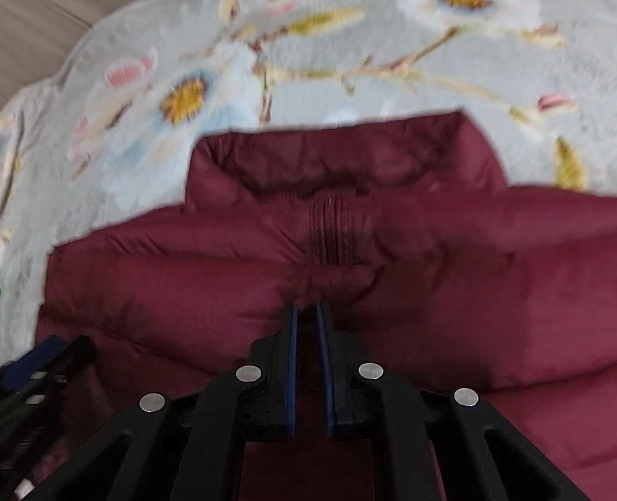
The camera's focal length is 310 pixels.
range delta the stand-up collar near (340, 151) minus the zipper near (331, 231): 4.4 cm.
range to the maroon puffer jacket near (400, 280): 11.8 cm.
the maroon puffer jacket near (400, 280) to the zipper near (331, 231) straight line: 3.8 cm.
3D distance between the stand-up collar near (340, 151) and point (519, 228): 11.2 cm.
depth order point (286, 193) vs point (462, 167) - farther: Point (286, 193).
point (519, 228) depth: 11.1 cm.
